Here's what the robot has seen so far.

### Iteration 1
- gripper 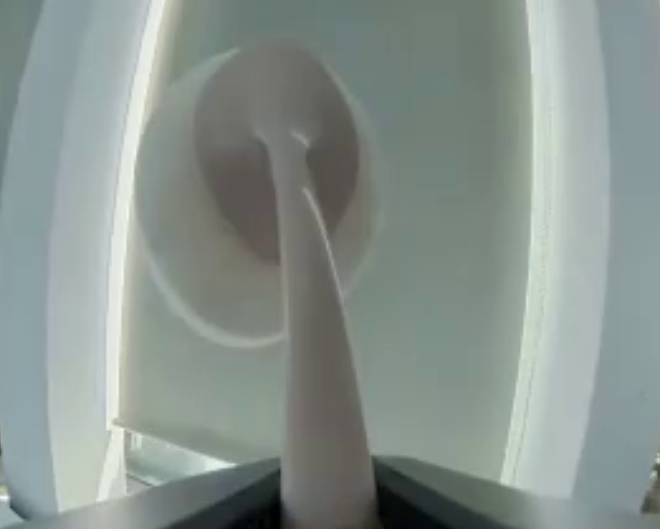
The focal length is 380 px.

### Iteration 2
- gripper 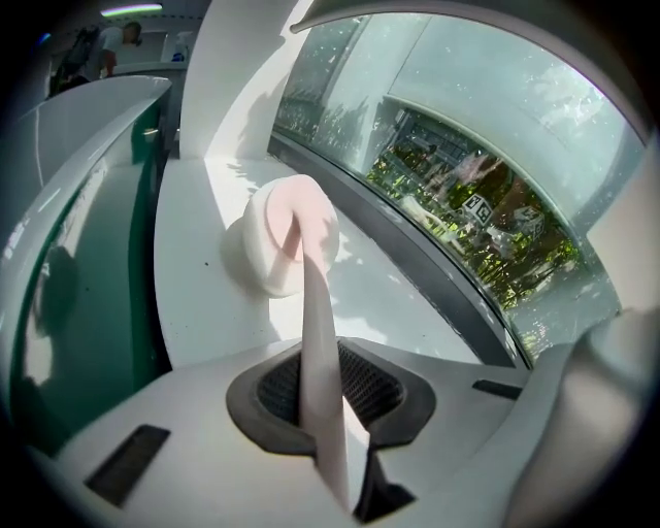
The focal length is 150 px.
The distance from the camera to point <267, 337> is 11 centimetres.
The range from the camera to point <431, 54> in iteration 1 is 62 centimetres.
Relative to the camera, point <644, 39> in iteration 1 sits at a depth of 36 centimetres.
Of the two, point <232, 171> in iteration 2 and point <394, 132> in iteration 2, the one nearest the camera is point <232, 171> in iteration 2.
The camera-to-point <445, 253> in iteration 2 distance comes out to 24 centimetres.
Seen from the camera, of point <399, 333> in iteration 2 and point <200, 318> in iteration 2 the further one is point <399, 333> in iteration 2.
